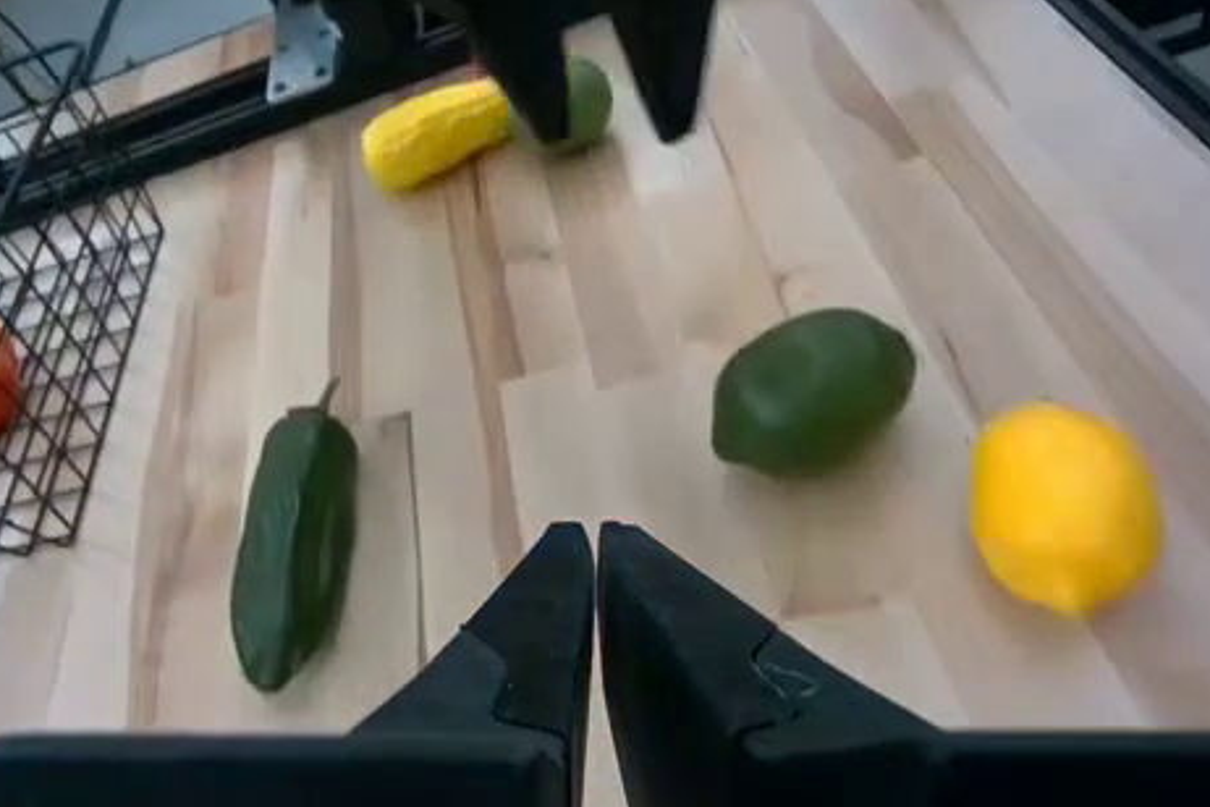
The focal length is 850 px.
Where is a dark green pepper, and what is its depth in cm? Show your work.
Position in the image: (302, 504)
Edges: (245, 526), (351, 545)
Size in the image = sqrt((351 - 245)^2 + (545 - 526)^2) = 108 px
Real size: about 4.4 cm
Depth = focal length * real size / size in the image = 850 * 4.4 / 108 = 34.6 cm
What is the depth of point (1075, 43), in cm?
41.2
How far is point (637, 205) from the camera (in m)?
0.438
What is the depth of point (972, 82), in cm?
41.8
